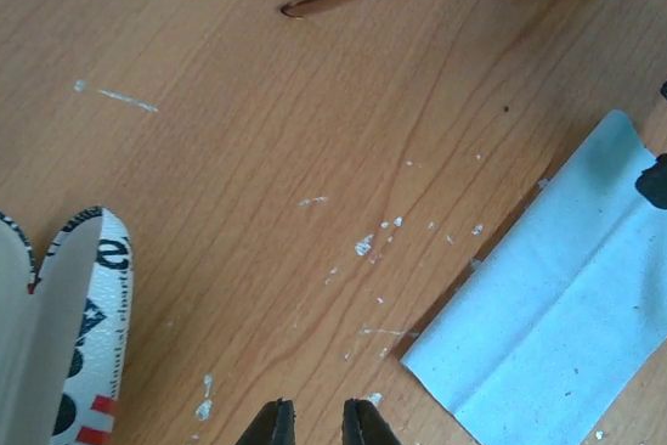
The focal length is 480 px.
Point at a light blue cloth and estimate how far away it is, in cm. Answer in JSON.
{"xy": [595, 276], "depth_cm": 18.4}
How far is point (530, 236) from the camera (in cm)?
18.5
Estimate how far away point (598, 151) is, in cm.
19.4
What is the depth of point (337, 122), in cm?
18.7
